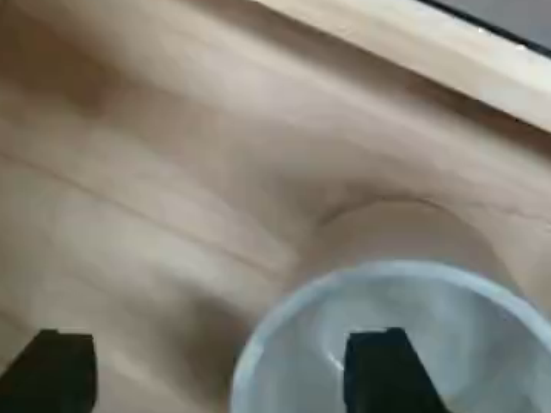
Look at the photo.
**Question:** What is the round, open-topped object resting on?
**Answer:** A wooden surface

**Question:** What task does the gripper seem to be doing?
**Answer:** It seems to be reaching to pick up or place a cup.

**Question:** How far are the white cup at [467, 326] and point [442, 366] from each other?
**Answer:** 0.8 inches.

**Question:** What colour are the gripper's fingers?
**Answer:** The gripper's fingers are black.

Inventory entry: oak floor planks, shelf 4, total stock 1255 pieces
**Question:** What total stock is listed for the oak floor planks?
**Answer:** 1255 pieces

